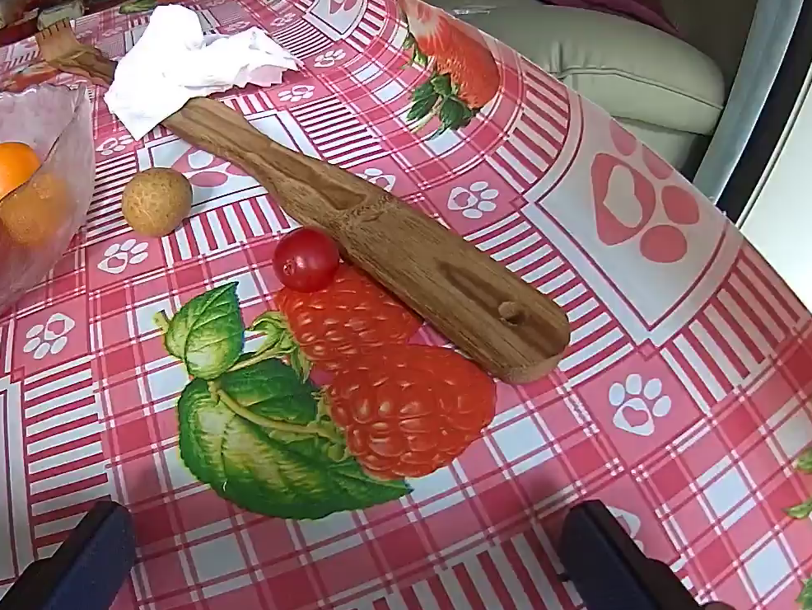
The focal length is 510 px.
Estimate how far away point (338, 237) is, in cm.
15.9
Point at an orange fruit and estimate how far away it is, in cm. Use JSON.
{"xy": [9, 163], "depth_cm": 15.9}
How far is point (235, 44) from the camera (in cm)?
20.0
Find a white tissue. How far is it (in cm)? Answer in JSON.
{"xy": [174, 63], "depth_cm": 20.4}
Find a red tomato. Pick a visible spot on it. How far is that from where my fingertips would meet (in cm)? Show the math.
Where the fingertips would meet: pixel (349, 503), depth ≈ 12.9 cm
Red tomato: pixel (306, 260), depth ≈ 14.2 cm
Forward = object depth - fingertip depth = 14.2 - 12.9 = 1.3 cm
Right of the fingertips ≈ -1.2 cm
Down from the fingertips ≈ -6.6 cm
Total distance = √(forward² + right² + down²) = √(1.3² + (-1.2)² + (-6.6)²) = 6.8 cm
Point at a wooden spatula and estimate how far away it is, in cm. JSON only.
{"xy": [498, 319], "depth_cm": 13.6}
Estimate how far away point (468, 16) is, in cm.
48.8
